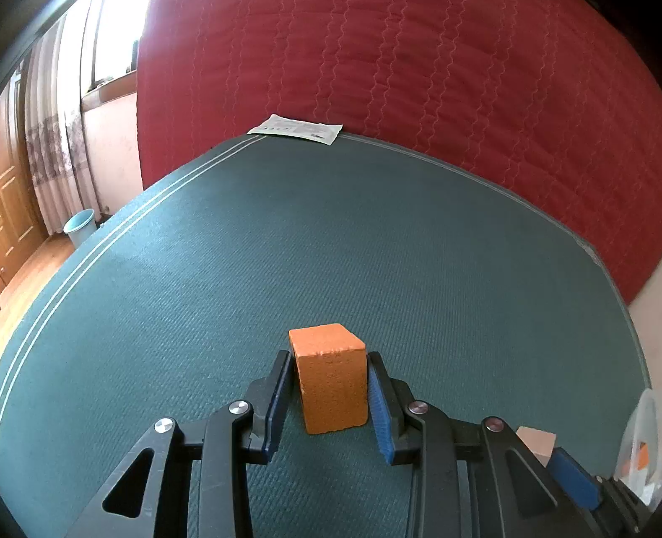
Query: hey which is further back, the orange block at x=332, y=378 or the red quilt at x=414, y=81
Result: Farther: the red quilt
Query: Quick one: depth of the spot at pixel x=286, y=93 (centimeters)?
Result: It's about 42.9 cm away.
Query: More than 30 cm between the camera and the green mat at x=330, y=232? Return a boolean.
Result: false
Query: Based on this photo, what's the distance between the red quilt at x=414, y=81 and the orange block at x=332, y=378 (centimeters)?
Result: approx 49.1 cm
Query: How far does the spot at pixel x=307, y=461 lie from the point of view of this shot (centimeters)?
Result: The spot at pixel x=307, y=461 sits about 9.7 cm away.
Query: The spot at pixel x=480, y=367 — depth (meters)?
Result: That's 0.145 m.
